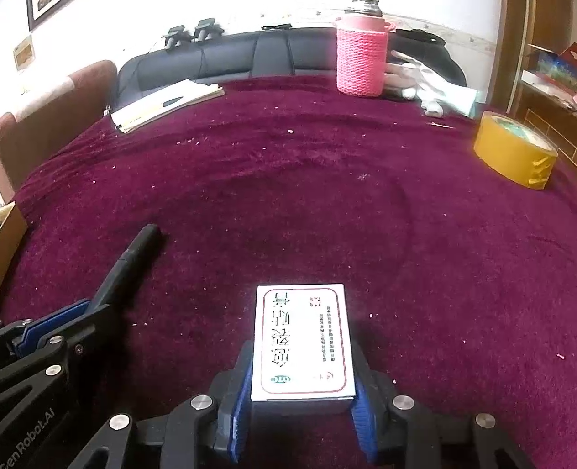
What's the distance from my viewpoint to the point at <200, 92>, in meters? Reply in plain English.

The point at <200, 92> sits 0.457 meters from the camera.

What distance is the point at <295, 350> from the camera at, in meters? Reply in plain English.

The range from the camera to the point at <295, 350> is 0.089 meters.

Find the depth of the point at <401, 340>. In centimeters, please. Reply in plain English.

Seen from the camera, the point at <401, 340> lies at a depth of 12.4 centimeters.

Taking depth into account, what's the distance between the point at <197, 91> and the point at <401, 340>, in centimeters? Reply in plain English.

In the real scene, the point at <197, 91> and the point at <401, 340> are separated by 52.6 centimeters, point to point.

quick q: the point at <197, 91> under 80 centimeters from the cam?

yes

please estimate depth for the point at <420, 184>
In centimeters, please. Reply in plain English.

Along the camera's viewing axis, the point at <420, 184> is 22.2 centimeters out.

